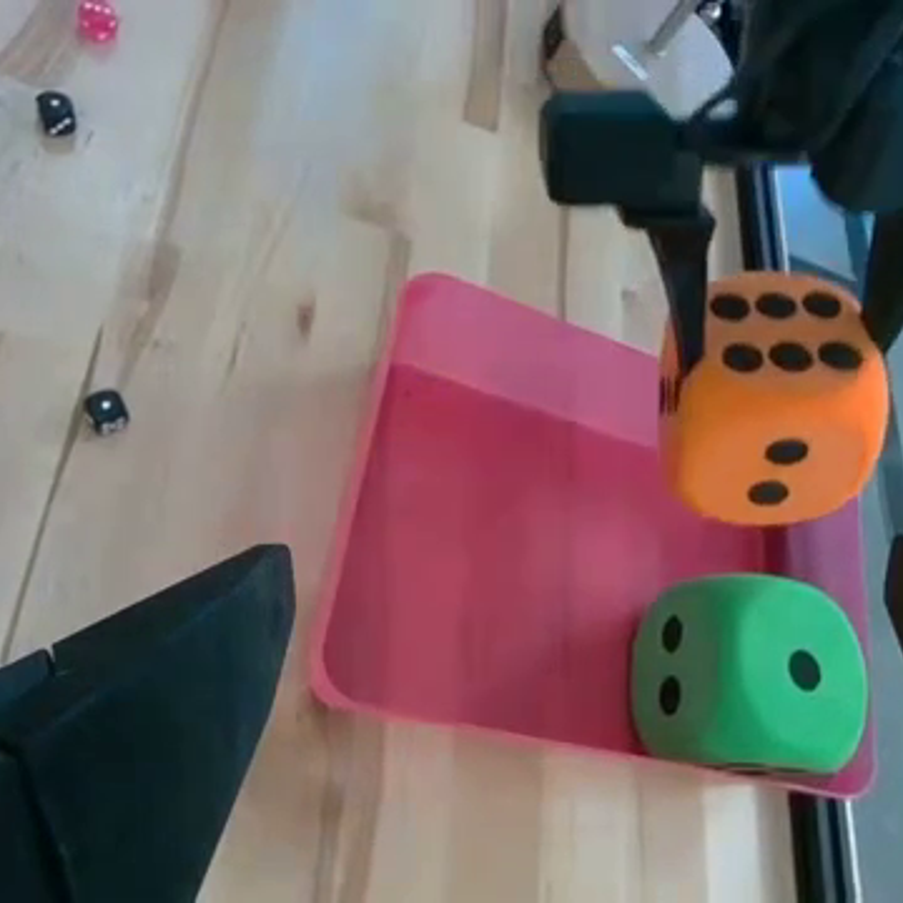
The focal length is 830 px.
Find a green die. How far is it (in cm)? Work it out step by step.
Location: (743, 675)
Edge pixels: (630, 674), (866, 674)
Size in the image = 866 − 630 = 236 px
Real size ≈ 10.5 cm
Depth = focal length × real size / size in the image = 830 × 10.5 / 236 = 36.9 cm
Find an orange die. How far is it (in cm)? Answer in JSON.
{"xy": [776, 397], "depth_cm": 30.5}
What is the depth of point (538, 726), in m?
0.374
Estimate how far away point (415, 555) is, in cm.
37.9
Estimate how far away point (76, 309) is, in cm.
35.3
